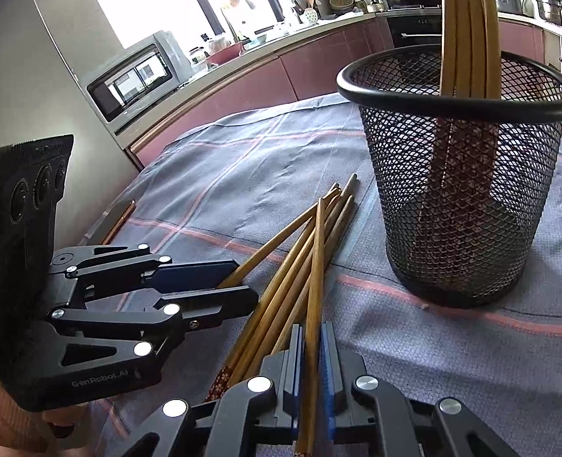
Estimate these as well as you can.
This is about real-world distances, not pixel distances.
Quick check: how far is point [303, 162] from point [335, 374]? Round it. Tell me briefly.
About 0.19 m.
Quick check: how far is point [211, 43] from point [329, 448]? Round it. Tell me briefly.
About 1.69 m.
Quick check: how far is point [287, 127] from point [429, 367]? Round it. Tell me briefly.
About 0.29 m.
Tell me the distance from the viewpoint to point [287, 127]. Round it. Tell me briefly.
Depth: 0.32 m.
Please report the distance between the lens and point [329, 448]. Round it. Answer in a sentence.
That's 0.08 m.
